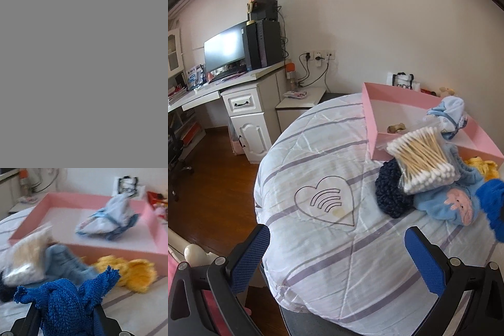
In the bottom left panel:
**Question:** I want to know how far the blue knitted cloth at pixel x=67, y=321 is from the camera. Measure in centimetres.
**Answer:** 9.4 centimetres

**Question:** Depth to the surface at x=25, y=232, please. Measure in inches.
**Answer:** 12.0 inches

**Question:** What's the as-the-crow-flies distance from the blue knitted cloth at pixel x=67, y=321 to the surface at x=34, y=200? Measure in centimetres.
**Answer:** 128.1 centimetres

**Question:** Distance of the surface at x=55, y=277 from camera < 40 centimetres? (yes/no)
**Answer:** Yes

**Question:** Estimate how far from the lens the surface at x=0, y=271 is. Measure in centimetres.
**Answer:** 24.3 centimetres

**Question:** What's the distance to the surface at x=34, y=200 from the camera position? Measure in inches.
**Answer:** 47.9 inches

